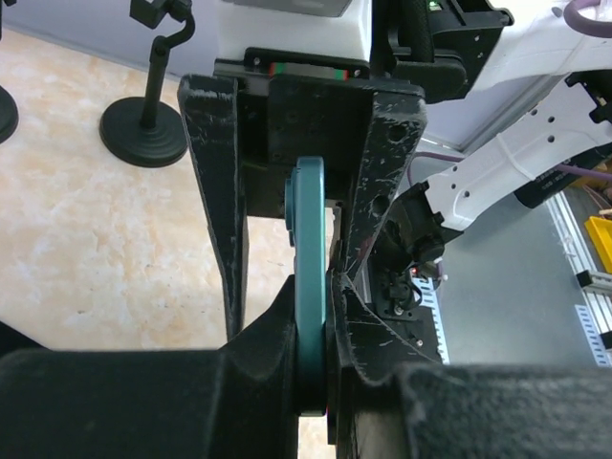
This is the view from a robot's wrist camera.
How far into the scene is pixel column 198, row 111, counting from the camera?
A. 152 millimetres
B. 86 millimetres
A.
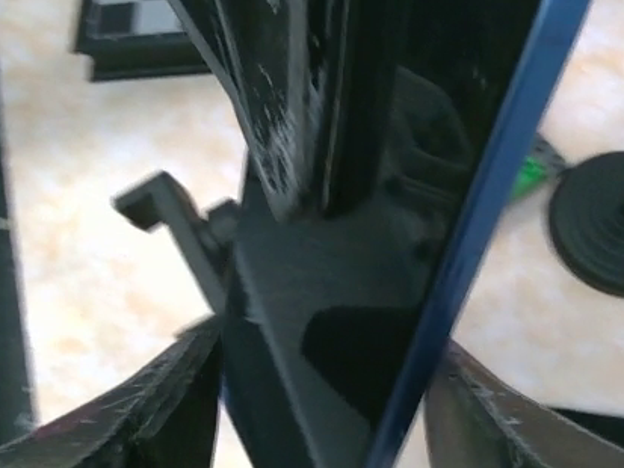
How far into the scene is pixel column 179, row 438, counting from the camera?
A. 49 millimetres
B. 103 millimetres
B.
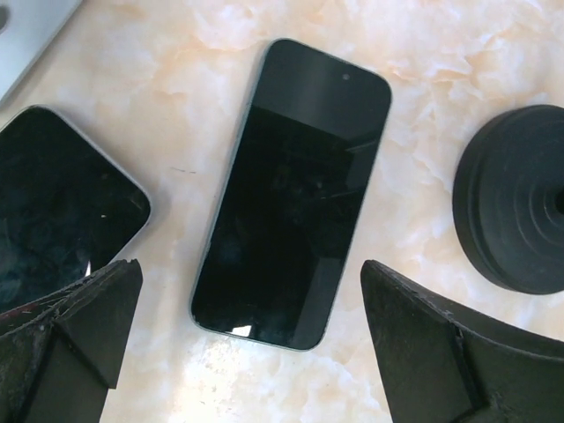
How far into the scene is pixel column 519, row 137, counting from the camera?
A. 221 millimetres
B. 72 millimetres
C. 152 millimetres
D. 105 millimetres
A.
